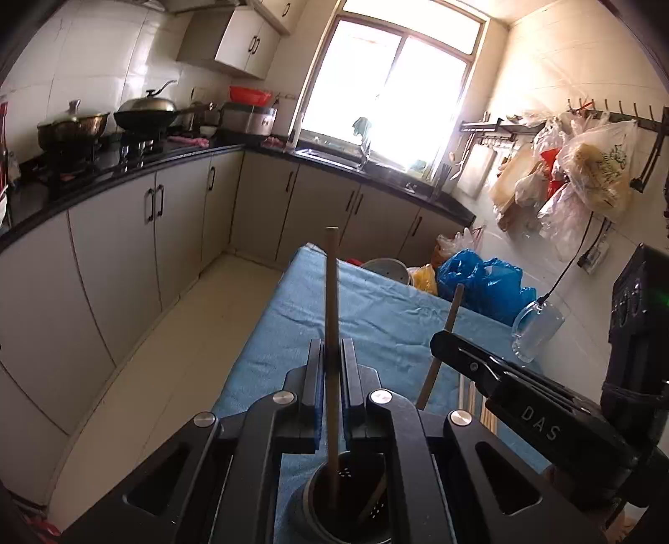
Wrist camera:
<question>Is the point at (136, 182) less than 10 in away from where the picture was taken? Yes or no?</question>
<answer>no</answer>
<question>Taking 50 in as the threshold, is the blue plastic bag at (481, 281) beyond it from the camera? Yes or no?</question>
<answer>no</answer>
<question>the depth at the stove counter at (125, 167)? Measure in inches. Number only.</question>
<answer>22.5</answer>
<question>is the point at (203, 162) more distant from the lens than the point at (411, 241)
Yes or no?</question>
<answer>no</answer>
